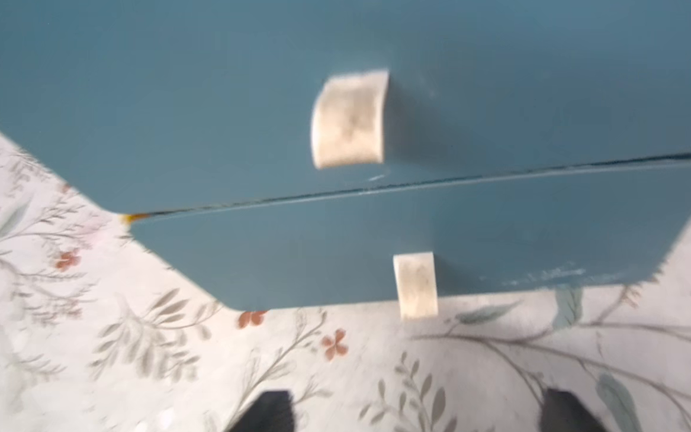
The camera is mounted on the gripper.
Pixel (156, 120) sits 4.1 in from the camera.
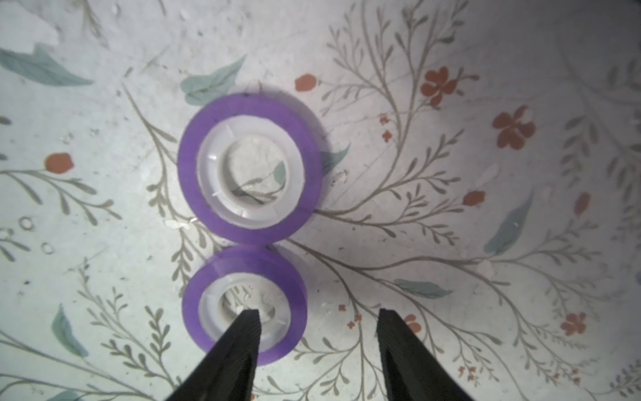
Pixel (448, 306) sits 4.4 in from the camera.
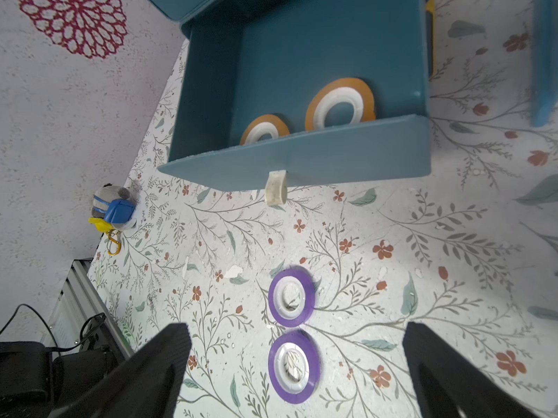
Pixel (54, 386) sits 12.9 in from the camera.
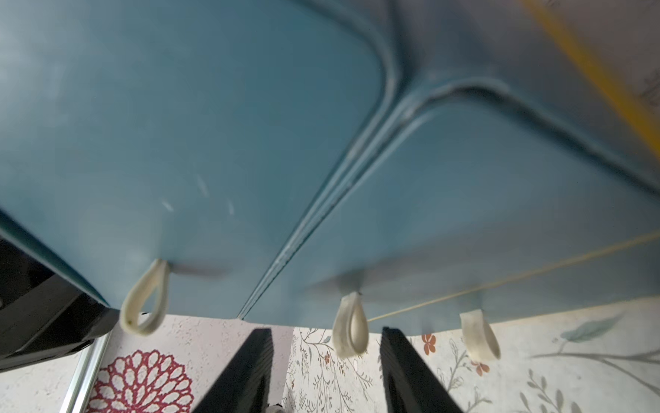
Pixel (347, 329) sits 4.0 in from the camera.
